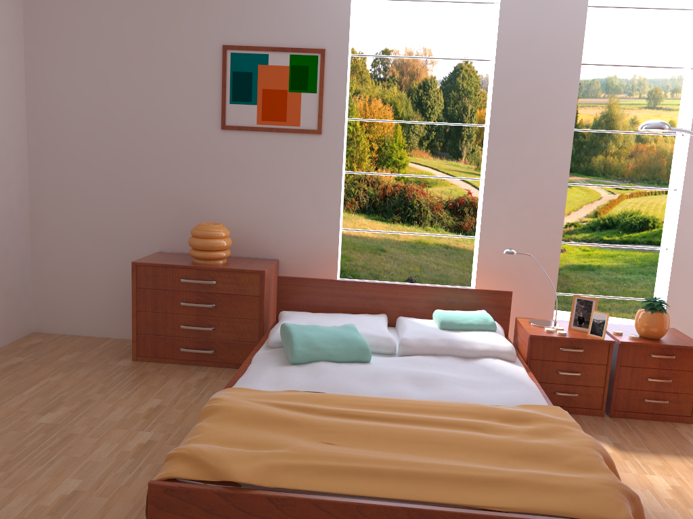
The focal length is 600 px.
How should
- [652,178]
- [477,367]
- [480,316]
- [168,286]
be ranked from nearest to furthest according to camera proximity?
[477,367] < [480,316] < [168,286] < [652,178]

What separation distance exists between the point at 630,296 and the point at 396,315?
298 cm

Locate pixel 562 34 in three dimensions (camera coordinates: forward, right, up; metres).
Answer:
(3.58, 1.29, 1.35)

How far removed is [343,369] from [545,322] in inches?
52.0

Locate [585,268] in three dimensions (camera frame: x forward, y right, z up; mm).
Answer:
(5659, 2249, -86)

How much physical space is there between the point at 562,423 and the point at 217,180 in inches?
101

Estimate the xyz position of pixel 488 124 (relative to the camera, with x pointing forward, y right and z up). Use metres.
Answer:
(3.74, 0.88, 0.85)

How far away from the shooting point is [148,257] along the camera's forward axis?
12.3 ft

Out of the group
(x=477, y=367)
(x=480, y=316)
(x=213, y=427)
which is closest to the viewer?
(x=213, y=427)

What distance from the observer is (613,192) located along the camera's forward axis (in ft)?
18.0

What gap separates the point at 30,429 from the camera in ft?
8.97

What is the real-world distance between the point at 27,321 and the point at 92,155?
122 cm

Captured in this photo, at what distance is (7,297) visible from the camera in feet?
12.6

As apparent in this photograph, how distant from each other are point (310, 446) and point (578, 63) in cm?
284

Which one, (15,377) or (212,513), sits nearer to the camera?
(212,513)

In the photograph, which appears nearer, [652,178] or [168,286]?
[168,286]

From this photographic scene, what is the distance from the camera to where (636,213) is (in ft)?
17.9

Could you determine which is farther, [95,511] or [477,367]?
[477,367]

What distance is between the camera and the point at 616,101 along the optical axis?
17.6ft

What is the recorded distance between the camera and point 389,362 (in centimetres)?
295

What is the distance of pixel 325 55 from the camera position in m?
3.70

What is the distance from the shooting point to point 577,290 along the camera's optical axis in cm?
571

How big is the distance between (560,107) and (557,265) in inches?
38.4
